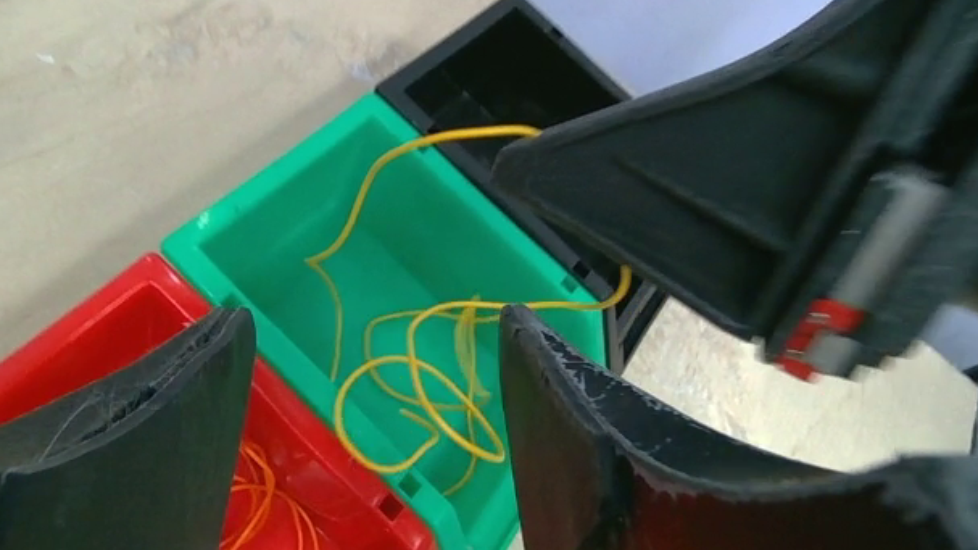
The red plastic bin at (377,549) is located 14.4 cm from the end effector's fingertips.
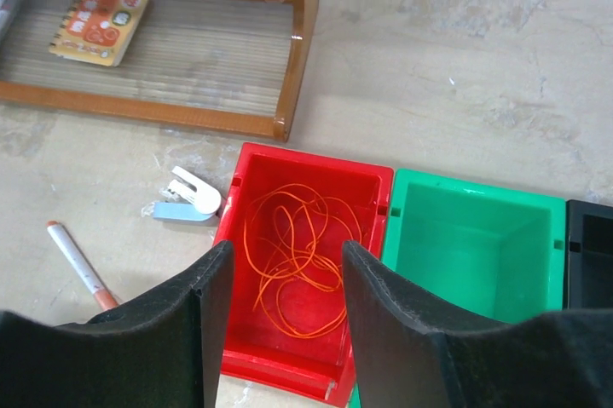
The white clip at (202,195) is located 20.9 cm from the end effector's fingertips.
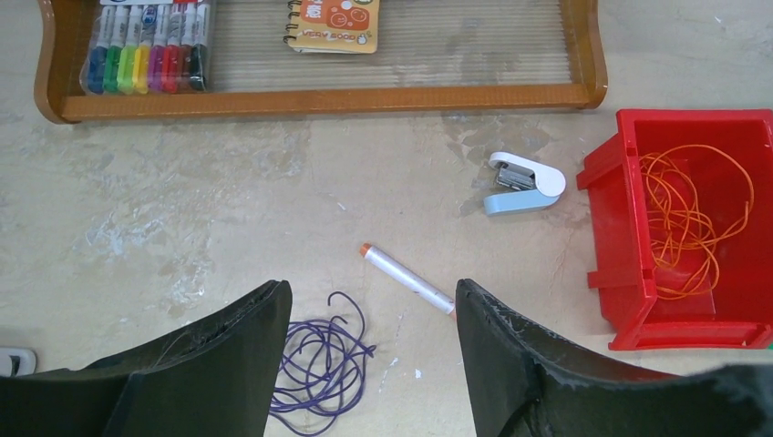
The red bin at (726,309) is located 34.2 cm from the end effector's fingertips.
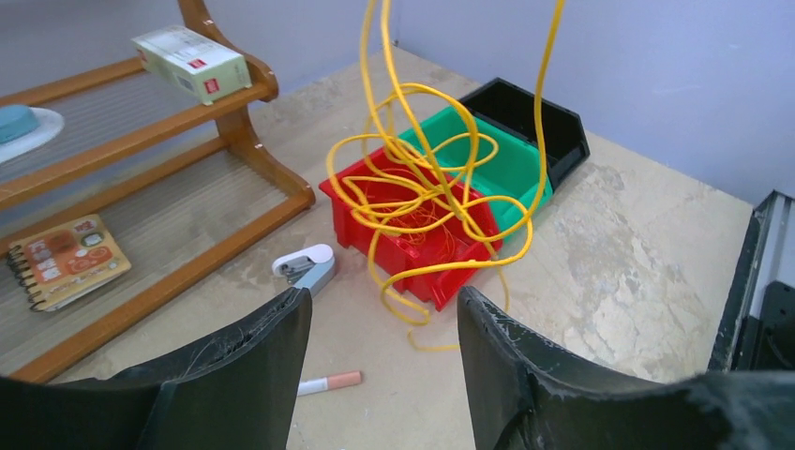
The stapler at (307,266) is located 30.2 cm from the end effector's fingertips.
